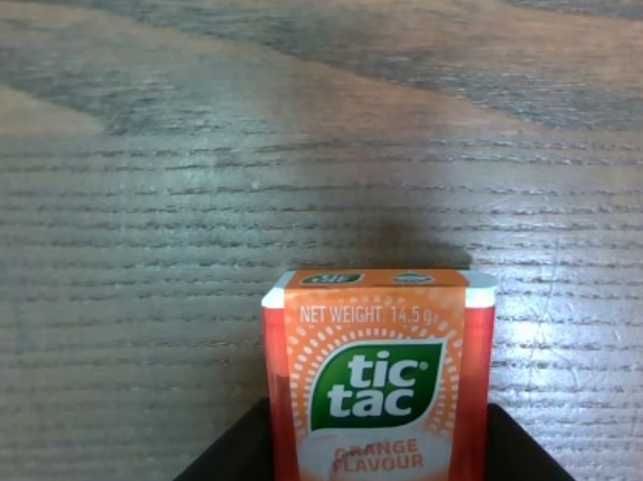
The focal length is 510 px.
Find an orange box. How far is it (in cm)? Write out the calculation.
Location: (377, 332)
Opposite edges: (271, 397), (486, 397)
Size in the image = 486 - 271 = 215 px
True size ~ 3.5 cm
Depth = focal length * true size / size in the image = 510 * 3.5 / 215 = 8.3 cm
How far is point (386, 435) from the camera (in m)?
0.083
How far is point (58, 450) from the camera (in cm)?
10.0
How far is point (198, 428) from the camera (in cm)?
10.0
